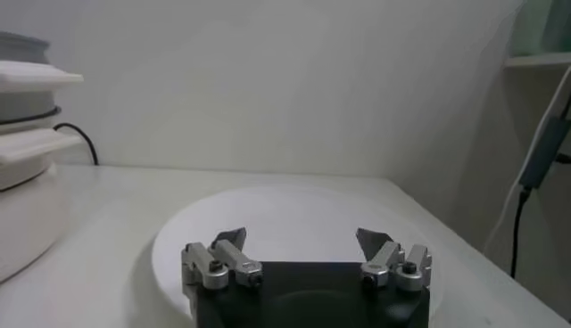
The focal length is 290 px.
Query: depth of the point at (359, 48)
(1) 22.9 inches (2) 47.2 inches (3) 200.1 inches (4) 97.2 inches
Result: (1) 22.9 inches
Query: Is the point at (217, 37) in front of the point at (272, 197), as seen from the camera?
(1) Yes (2) No
Result: (2) No
Query: Judging from the image, how far is the point at (359, 48) from the point at (544, 16)?
(1) 2.9 inches (2) 8.4 inches (3) 4.9 inches (4) 14.4 inches
Result: (4) 14.4 inches
